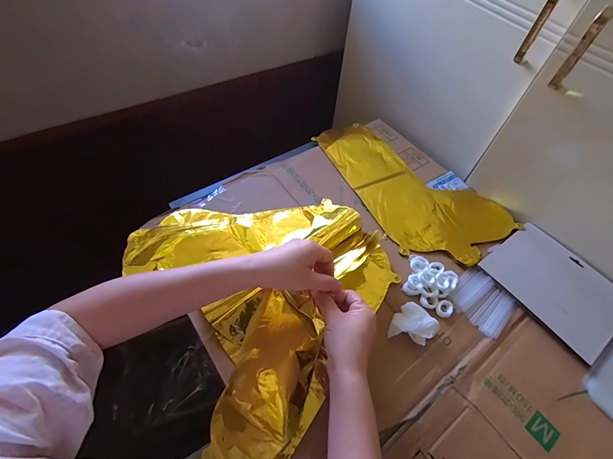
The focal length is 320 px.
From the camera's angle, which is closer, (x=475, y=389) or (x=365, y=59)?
(x=475, y=389)

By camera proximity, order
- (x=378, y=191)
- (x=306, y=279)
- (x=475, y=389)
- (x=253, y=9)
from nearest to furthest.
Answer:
(x=306, y=279) → (x=475, y=389) → (x=378, y=191) → (x=253, y=9)

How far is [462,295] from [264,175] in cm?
41.4

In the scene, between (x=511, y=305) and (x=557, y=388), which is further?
(x=511, y=305)

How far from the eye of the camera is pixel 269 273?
1.196ft

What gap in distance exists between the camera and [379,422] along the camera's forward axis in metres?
0.397

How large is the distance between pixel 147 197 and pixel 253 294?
2.796 feet

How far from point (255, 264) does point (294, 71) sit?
2.762 feet

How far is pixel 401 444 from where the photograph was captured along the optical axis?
0.388 metres

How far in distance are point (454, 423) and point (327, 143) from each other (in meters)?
0.549

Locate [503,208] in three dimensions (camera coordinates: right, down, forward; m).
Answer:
(0.383, -0.040, 0.618)

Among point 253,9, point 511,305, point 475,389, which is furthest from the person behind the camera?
point 253,9

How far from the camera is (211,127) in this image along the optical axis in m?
1.021

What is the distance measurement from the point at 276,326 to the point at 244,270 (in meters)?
0.134

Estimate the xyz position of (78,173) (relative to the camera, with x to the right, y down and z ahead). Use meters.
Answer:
(-0.656, -0.161, 0.913)

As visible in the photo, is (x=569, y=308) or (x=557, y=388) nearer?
(x=557, y=388)

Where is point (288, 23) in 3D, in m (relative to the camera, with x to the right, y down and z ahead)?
(-0.049, -0.569, 0.877)

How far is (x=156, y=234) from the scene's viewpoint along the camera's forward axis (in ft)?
1.709

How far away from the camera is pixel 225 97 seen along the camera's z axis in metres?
0.966

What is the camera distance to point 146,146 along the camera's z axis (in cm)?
96.8

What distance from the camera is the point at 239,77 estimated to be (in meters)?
0.939

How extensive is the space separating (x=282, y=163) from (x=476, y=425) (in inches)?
20.91

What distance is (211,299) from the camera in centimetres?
37.5
